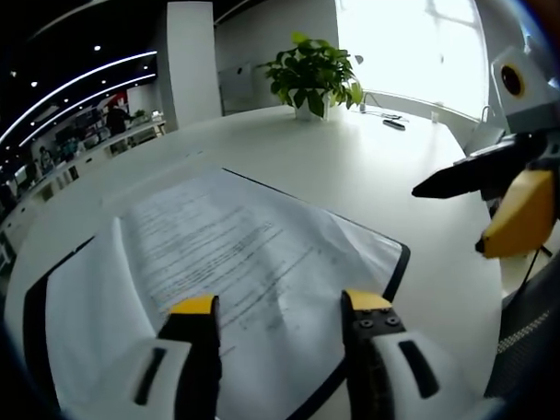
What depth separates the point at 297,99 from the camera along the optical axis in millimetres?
598

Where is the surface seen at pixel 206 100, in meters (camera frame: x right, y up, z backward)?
(-1.070, 1.592, -2.371)

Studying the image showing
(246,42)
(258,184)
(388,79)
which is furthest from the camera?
(246,42)

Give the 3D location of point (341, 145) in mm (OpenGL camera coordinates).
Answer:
(141, 149, -415)

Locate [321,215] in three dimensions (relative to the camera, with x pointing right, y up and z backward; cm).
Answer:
(4.1, -0.5, -18.6)

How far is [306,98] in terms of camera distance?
583 millimetres

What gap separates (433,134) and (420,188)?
83.9cm

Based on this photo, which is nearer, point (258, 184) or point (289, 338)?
point (289, 338)

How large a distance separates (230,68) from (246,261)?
359.7 cm

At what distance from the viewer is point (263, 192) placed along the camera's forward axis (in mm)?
239

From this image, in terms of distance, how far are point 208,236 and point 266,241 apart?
0.06 metres

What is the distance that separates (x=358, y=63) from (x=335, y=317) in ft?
2.81

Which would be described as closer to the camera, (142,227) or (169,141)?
(142,227)

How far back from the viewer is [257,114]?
90.3 cm

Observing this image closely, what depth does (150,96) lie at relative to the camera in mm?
4409

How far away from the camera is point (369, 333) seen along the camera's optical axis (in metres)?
0.06

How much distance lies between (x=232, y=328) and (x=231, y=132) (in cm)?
60.8

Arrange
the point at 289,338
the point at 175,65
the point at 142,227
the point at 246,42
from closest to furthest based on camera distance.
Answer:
1. the point at 289,338
2. the point at 142,227
3. the point at 175,65
4. the point at 246,42

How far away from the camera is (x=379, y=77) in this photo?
157.0 cm

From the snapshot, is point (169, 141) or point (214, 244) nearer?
point (214, 244)

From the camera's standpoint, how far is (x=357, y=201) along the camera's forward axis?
0.23 m

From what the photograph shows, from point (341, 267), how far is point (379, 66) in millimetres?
2369

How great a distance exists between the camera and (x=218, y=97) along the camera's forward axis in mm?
2491
